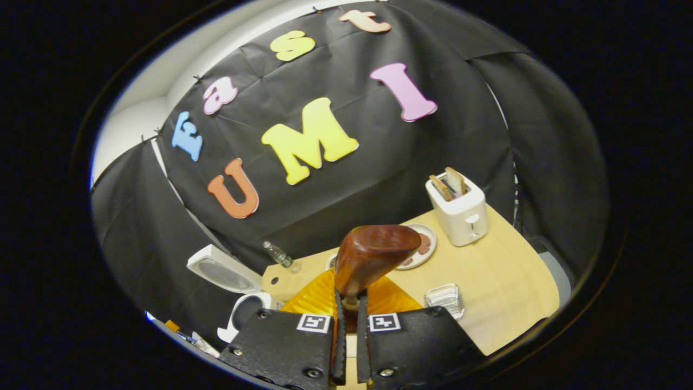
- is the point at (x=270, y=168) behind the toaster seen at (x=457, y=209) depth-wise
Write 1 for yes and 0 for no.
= 1
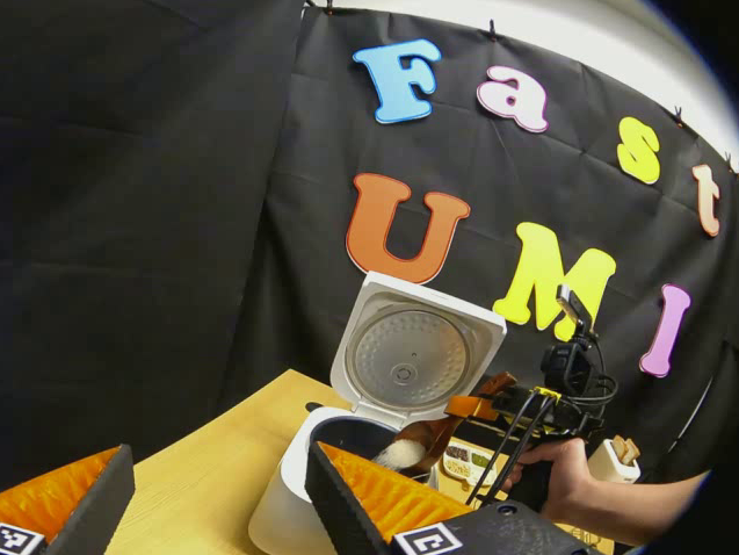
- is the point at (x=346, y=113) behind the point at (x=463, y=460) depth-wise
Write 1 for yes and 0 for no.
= 1
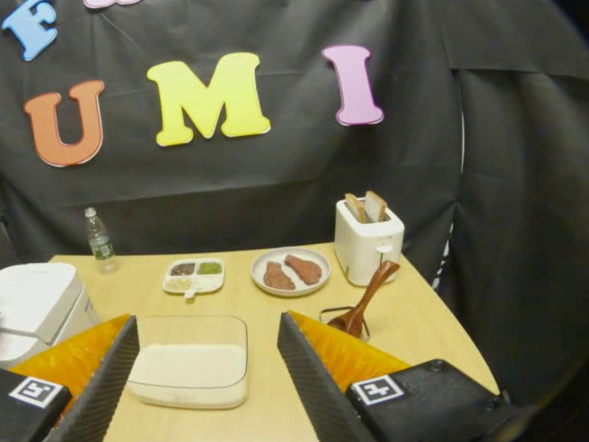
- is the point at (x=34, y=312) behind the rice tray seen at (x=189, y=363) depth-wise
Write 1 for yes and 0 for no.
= 0
